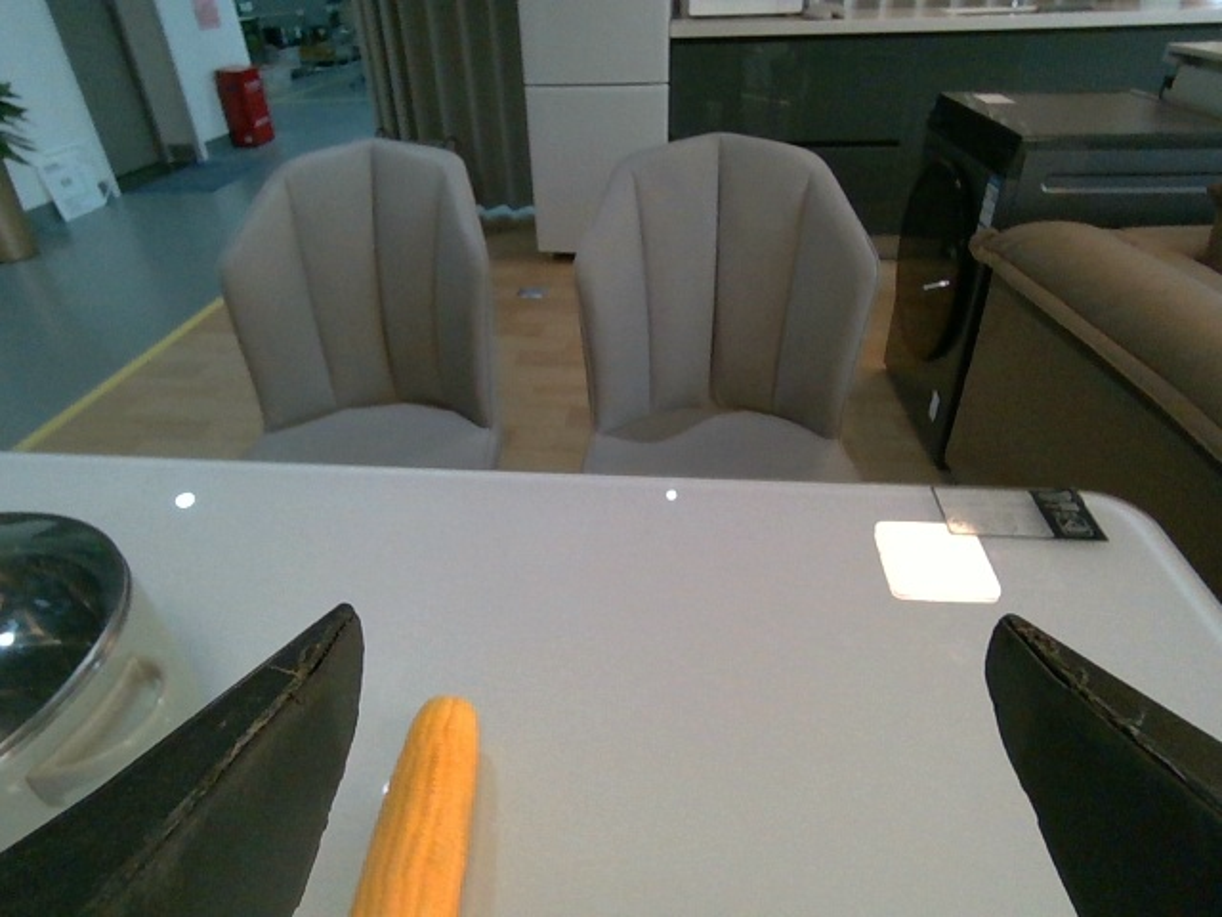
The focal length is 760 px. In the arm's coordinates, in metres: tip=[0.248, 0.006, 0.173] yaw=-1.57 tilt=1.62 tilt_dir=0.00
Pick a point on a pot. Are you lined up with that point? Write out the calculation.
Pot: at (96, 679)
Spot straight below the gripper: below the image
Offset right in the image ≈ -0.271 m
Offset up in the image ≈ 0.206 m
Image right, in the arm's axes = (cos(yaw), sin(yaw)) = (cos(-1.57), sin(-1.57)) = (0.001, -1.000)
Image up, in the arm's axes = (-sin(yaw), cos(yaw)) = (1.000, 0.001)
Move = offset right × image right + offset up × image up = -0.271 × (0.001, -1.000) + 0.206 × (1.000, 0.001) = (0.206, 0.271) m
Target = tip + move = (0.248, 0.006) + (0.206, 0.271) = (0.454, 0.277) m
Length of the move = √(0.206² + 0.271²) = 0.340 m
Lined up (within 0.02 m)? 0.340 ≥ 0.02, so no
